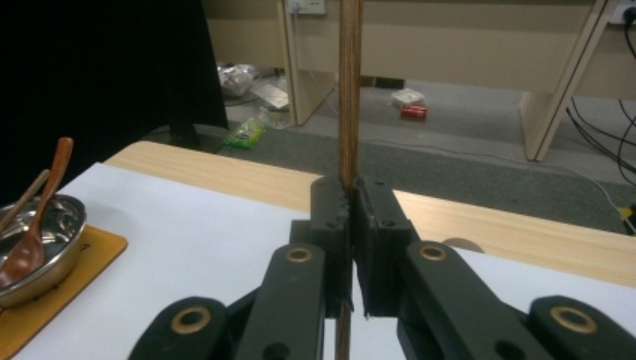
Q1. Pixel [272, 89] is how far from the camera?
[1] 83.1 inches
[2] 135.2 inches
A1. 1

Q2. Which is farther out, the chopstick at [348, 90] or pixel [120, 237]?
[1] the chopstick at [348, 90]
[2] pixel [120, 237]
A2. 2

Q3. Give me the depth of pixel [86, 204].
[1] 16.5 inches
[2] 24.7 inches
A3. 1

